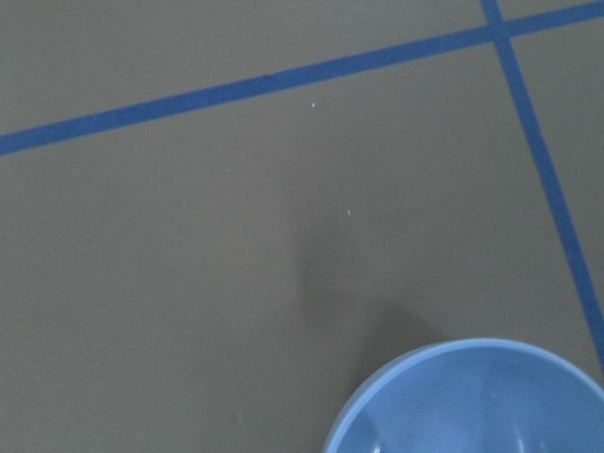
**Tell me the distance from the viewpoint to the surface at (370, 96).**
The depth is 23.7 cm.

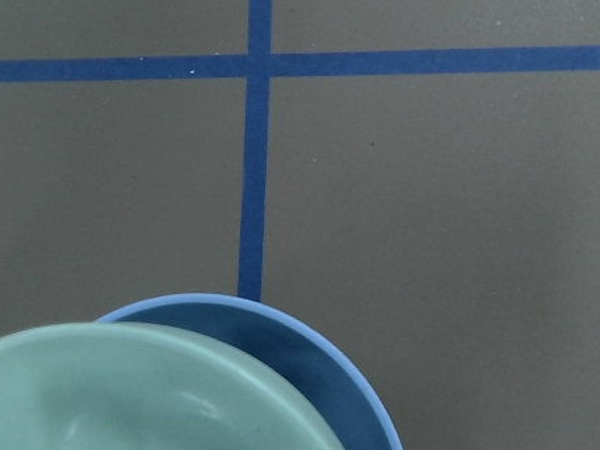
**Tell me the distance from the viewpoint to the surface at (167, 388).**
The depth is 19.0 cm.

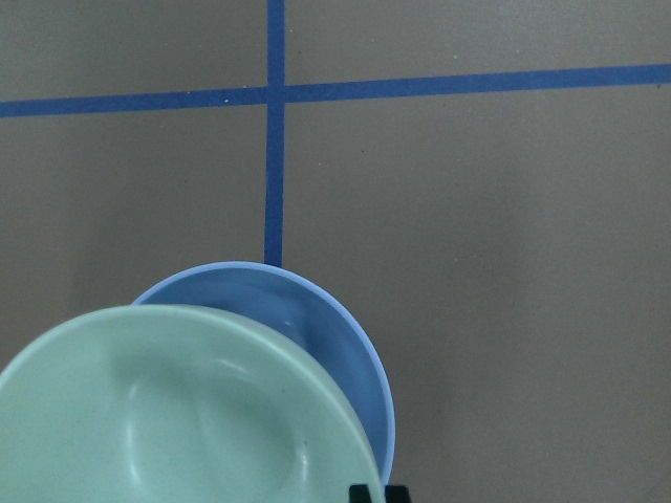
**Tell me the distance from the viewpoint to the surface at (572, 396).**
The depth is 24.1 cm.

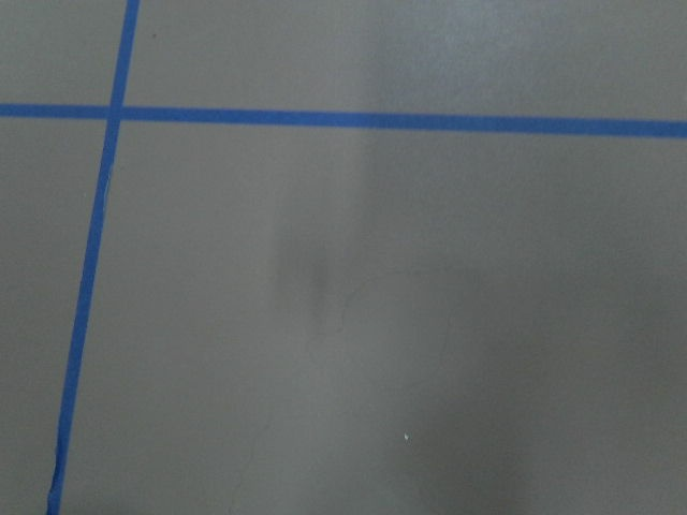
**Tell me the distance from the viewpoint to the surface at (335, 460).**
The depth is 28.9 cm.

